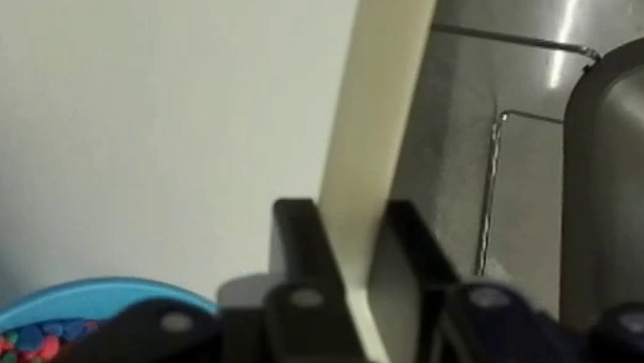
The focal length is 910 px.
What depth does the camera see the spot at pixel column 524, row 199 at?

It's 206 centimetres away.

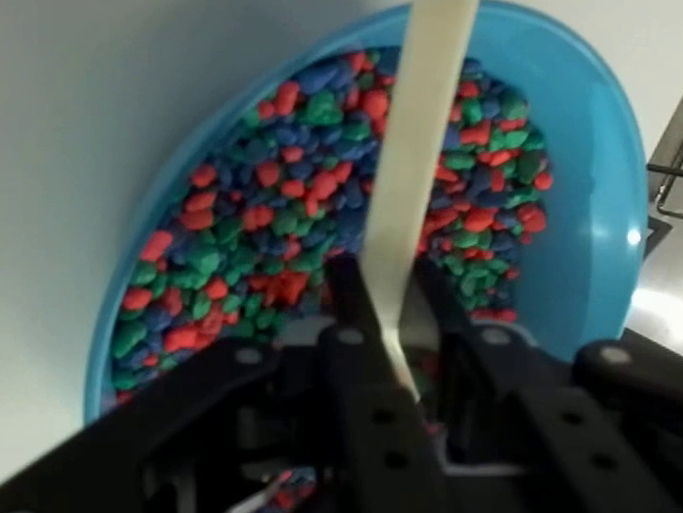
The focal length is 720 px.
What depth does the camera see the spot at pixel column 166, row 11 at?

It's 19 centimetres away.

